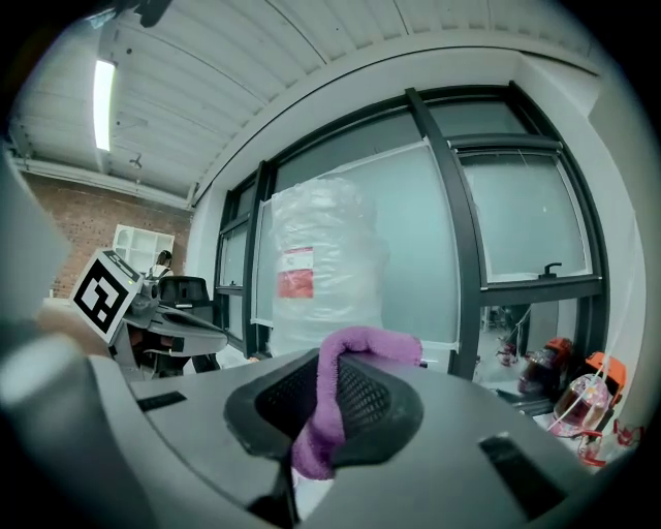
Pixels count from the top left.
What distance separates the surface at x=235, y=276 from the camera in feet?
Looks like 5.4 ft.
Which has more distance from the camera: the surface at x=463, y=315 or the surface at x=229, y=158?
It would be the surface at x=229, y=158.
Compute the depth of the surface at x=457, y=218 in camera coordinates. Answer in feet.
The surface at x=457, y=218 sits about 2.0 ft away.
